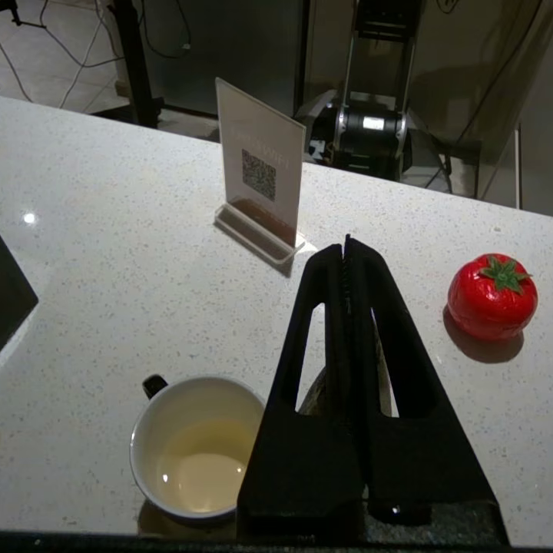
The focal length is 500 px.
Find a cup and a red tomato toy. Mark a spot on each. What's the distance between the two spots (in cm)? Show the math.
Cup: at (197, 423), depth ≈ 35.9 cm
Red tomato toy: at (491, 290), depth ≈ 43.5 cm
Gap across the image ≈ 26.0 cm
Depth gap = 43.5 - 35.9 = 7.6 cm
Distance = √(gap across the image² + depth gap²) = √(26.0² + 7.6²) = 27.1 cm
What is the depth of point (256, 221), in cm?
53.9
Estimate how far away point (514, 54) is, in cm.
152.1
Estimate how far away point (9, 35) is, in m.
2.246
